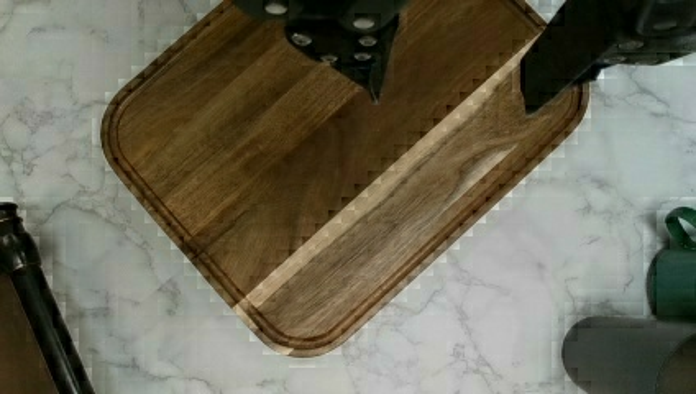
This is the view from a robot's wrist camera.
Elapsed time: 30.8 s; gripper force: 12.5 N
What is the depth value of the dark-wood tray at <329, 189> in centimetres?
45.6 centimetres
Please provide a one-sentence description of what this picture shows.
The picture shows a wooden board with rounded corners on a white marbled surface, with dark gripper parts at the top, a dark green object and a grey object at the right, and a black and brown object at the lower left.
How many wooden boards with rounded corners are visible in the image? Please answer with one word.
One
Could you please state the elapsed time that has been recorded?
The recorded elapsed time is 30.8 s.
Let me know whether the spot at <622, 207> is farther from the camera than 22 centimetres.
yes
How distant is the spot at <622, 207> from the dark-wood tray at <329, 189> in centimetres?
27.3 centimetres
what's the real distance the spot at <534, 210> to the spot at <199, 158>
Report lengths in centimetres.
31.1 centimetres
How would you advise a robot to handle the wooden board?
It should grip the board firmly by its outer edge and keep it level while lifting.
